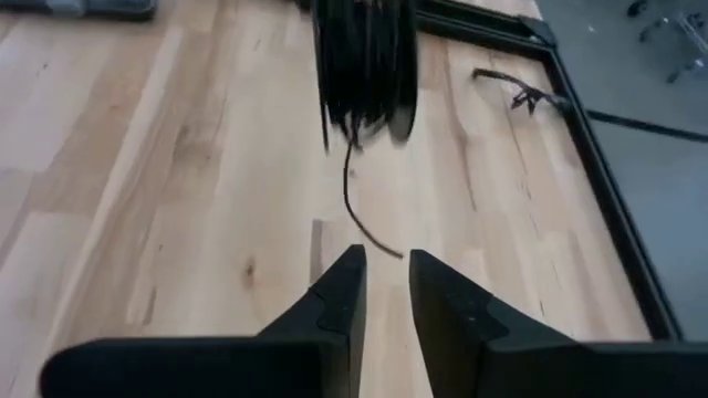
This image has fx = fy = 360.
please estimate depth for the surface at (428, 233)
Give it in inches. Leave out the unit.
14

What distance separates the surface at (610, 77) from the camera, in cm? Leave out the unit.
210

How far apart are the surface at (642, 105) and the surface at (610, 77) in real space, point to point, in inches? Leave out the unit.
9

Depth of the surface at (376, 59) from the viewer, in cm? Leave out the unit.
14

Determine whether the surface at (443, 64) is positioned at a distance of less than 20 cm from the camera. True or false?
False.

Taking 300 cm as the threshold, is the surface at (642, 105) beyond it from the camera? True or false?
False.

